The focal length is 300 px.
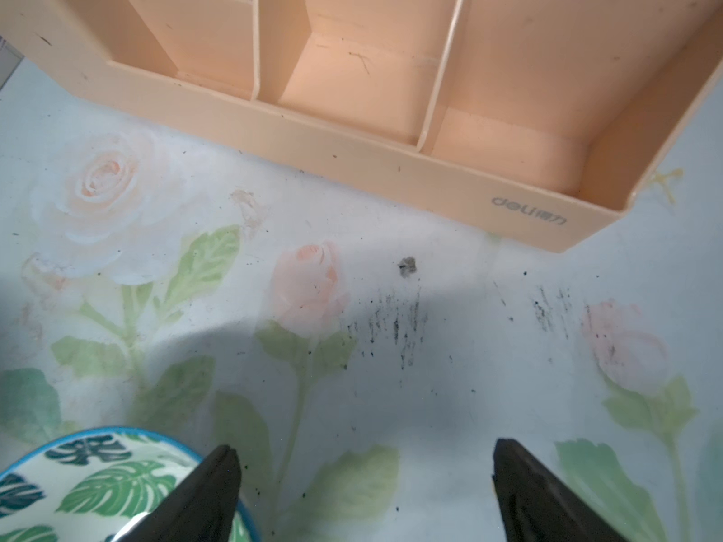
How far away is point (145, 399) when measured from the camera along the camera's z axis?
0.16 meters

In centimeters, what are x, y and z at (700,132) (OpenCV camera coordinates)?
(19.4, -7.4, 17.9)

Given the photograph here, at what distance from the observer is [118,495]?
0.13m

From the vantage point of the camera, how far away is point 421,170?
13.9 centimetres

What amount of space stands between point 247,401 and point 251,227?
9.0 centimetres

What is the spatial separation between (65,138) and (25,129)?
33 millimetres

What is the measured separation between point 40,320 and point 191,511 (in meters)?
0.18

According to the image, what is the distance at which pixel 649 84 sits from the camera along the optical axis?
0.13 meters

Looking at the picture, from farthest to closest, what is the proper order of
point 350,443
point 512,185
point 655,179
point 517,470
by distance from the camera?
1. point 655,179
2. point 350,443
3. point 512,185
4. point 517,470

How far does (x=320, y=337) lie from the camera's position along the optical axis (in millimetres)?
161

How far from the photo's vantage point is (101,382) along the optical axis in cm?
16.1

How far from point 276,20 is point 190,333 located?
0.15m

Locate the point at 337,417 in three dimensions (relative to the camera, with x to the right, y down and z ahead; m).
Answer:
(-0.012, 0.068, 0.150)

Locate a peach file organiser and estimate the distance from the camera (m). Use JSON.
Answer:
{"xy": [390, 155], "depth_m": 0.138}

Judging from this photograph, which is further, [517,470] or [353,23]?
[353,23]

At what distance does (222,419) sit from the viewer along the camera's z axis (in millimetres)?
153

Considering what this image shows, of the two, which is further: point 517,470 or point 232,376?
point 232,376

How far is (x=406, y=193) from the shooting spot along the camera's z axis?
6.38 inches
